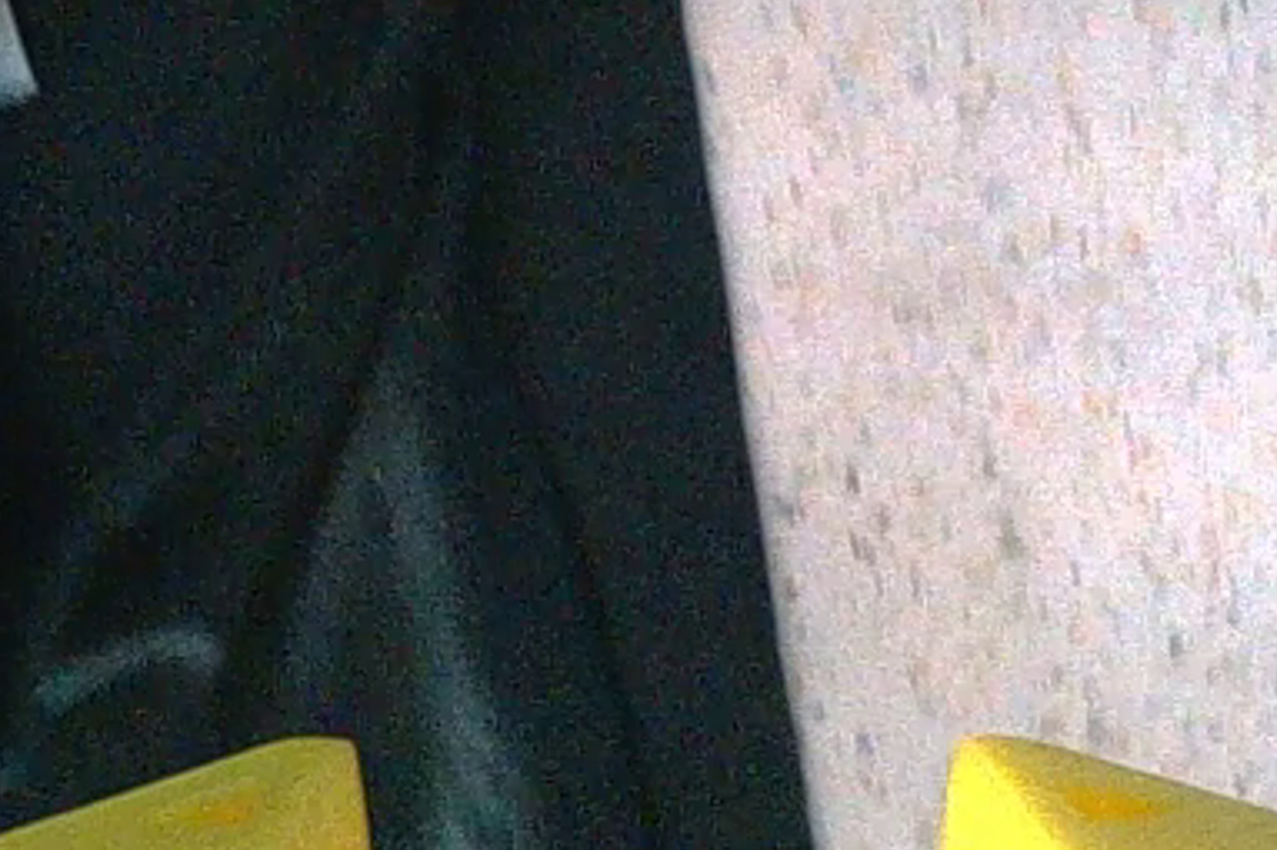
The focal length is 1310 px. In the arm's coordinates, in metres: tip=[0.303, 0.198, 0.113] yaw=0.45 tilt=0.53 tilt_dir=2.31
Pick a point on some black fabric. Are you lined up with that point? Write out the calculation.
Black fabric: at (231, 398)
Going straight down, the gripper lands at: (763, 590)
Gap right in the image ≈ -0.078 m
Gap up in the image ≈ 0.029 m
Image right, in the arm's axes = (cos(yaw), sin(yaw)) = (cos(0.45), sin(0.45)) = (0.900, 0.435)
Image up, in the arm's axes = (-sin(yaw), cos(yaw)) = (-0.435, 0.900)
Move = gap right × image right + gap up × image up = -0.078 × (0.900, 0.435) + 0.029 × (-0.435, 0.900) = (-0.083, -0.008) m
New position = tip + move = (0.303, 0.198) + (-0.083, -0.008) = (0.220, 0.190) m
Distance to move = √((-0.083)² + (-0.008)²) = 0.083 m
Lined up (within 0.02 m)? 0.083 ≥ 0.02, so no
